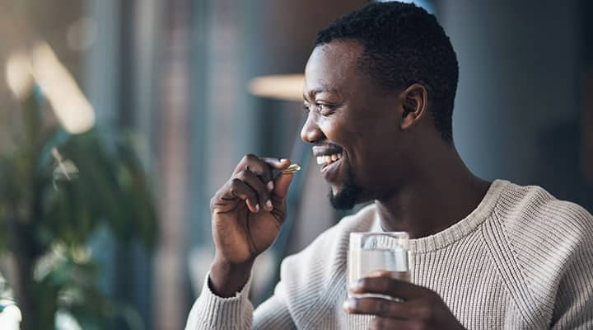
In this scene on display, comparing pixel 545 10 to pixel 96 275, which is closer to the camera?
pixel 545 10

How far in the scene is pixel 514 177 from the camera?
2291 mm

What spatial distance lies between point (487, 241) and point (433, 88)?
277 mm

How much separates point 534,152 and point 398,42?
111 centimetres

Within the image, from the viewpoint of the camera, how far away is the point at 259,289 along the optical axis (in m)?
3.24

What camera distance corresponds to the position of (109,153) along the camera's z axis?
8.86 ft

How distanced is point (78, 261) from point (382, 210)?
1649 millimetres

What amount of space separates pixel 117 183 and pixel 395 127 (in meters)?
1.57

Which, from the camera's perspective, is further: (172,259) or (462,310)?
(172,259)

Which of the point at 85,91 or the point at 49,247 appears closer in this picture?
the point at 49,247

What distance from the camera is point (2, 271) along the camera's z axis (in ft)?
9.08

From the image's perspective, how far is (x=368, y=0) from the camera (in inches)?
86.7

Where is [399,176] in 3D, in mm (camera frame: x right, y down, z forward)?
(176, 19, 1321)

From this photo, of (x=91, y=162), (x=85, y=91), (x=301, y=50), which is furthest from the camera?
(x=85, y=91)

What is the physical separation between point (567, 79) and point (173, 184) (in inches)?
86.6

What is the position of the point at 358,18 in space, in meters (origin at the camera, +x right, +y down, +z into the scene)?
(0.11, -0.25, 1.33)

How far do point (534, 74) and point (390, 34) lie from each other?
1101 millimetres

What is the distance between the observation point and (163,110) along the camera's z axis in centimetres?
384

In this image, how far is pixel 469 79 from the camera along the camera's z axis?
2354 mm

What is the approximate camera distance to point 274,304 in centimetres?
153

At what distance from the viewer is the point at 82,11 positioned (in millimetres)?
3553

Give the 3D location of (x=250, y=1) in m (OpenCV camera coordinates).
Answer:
(-0.22, -0.78, 3.69)

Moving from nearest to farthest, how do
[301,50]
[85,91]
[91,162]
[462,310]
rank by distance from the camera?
[462,310] < [301,50] < [91,162] < [85,91]
